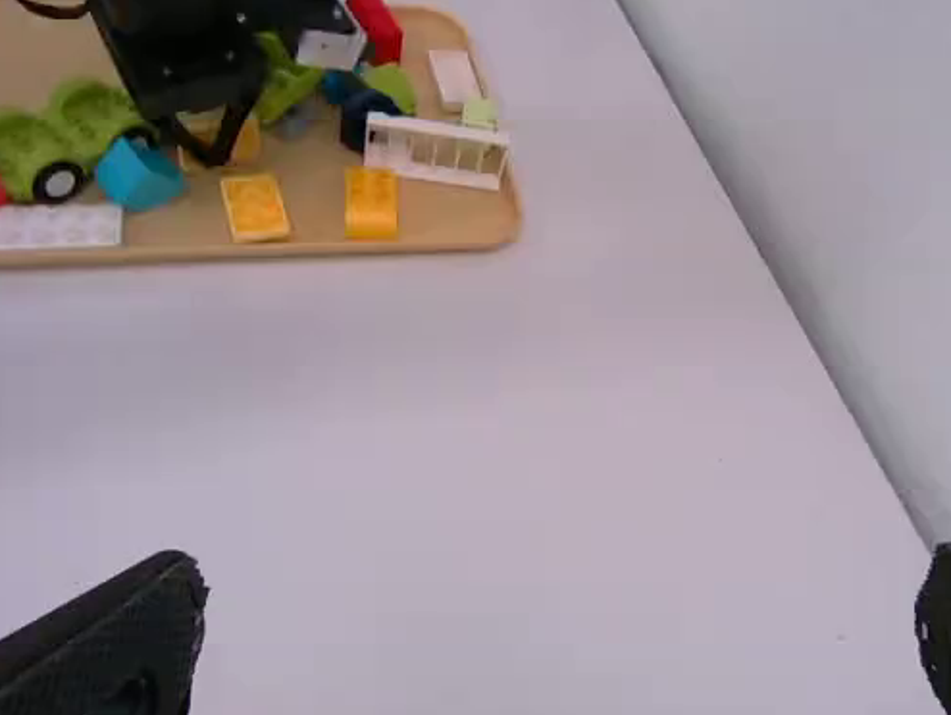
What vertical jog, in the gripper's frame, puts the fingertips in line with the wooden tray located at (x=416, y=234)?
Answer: Down: 9.8 centimeters.
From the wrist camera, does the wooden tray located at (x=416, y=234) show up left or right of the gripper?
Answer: Left.
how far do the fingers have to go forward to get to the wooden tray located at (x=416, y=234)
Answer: About 40.1 centimeters.
